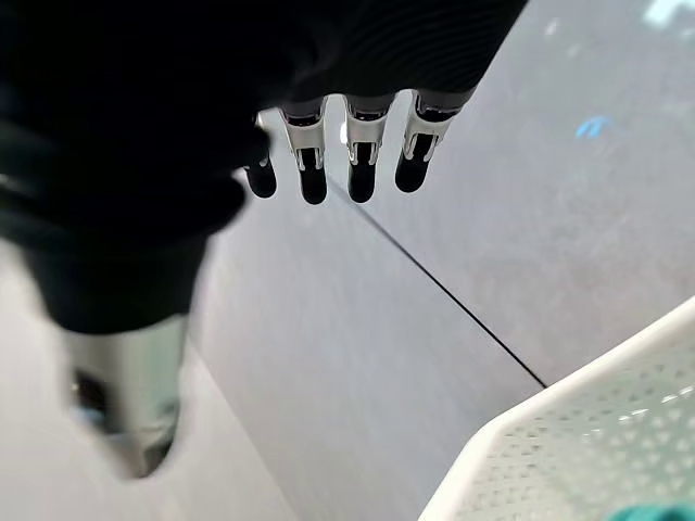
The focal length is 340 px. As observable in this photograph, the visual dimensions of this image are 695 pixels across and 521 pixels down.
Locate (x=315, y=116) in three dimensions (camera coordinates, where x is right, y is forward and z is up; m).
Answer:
(-0.006, 0.138, 0.064)

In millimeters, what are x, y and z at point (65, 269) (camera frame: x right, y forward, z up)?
(-45, 58, 1)

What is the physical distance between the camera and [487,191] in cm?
48.8

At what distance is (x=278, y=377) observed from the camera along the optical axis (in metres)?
0.788

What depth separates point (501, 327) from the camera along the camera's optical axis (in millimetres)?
497

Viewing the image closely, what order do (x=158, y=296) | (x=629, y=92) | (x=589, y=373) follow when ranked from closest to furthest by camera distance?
(x=158, y=296) → (x=589, y=373) → (x=629, y=92)

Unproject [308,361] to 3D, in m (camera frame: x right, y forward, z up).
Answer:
(-0.047, 0.725, -0.181)

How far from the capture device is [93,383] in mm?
88

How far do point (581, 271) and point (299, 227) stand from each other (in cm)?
47.6

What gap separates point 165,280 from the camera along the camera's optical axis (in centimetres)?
6.1

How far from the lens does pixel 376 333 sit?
24.42 inches

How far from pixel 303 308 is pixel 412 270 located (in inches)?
10.03

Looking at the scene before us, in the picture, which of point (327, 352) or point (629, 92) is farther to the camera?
point (327, 352)

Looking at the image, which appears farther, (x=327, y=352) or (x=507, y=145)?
(x=327, y=352)

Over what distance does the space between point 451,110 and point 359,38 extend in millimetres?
63

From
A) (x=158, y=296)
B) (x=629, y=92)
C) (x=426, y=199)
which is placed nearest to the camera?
(x=158, y=296)

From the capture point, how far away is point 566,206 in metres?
0.434

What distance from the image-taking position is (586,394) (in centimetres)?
24.7

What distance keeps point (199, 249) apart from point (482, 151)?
20.29 inches

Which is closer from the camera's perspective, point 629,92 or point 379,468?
point 629,92

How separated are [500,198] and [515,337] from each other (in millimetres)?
197

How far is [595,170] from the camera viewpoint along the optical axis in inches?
16.21

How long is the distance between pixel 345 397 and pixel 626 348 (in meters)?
0.513
